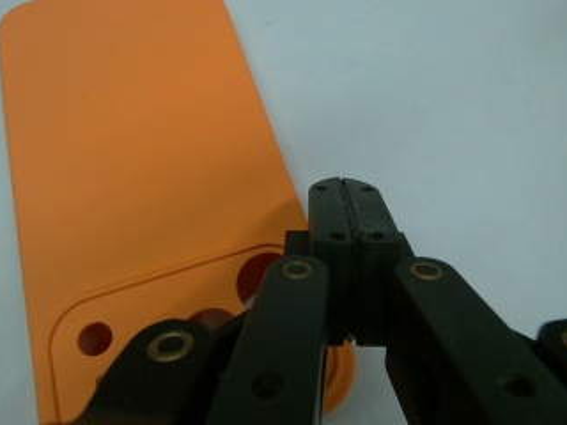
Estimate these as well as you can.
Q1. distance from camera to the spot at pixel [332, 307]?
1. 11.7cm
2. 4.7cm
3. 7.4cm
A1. 3. 7.4cm

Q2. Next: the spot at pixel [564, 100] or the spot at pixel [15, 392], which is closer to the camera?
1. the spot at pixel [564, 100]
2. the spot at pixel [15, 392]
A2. 2. the spot at pixel [15, 392]

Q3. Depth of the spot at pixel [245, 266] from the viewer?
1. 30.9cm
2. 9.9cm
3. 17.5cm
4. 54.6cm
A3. 2. 9.9cm

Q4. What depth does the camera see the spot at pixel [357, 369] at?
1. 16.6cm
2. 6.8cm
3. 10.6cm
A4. 3. 10.6cm

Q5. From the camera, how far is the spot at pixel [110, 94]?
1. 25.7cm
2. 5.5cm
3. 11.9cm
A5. 3. 11.9cm

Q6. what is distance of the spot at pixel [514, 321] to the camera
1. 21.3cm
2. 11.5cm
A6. 2. 11.5cm

